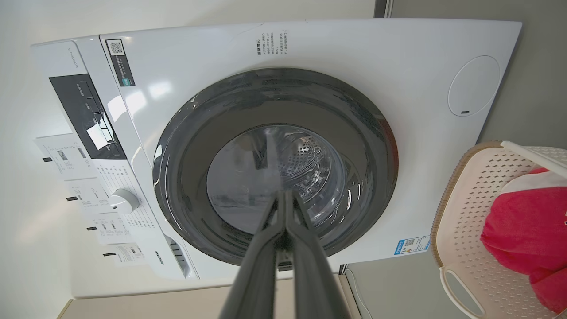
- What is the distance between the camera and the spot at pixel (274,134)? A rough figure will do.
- 40 cm.
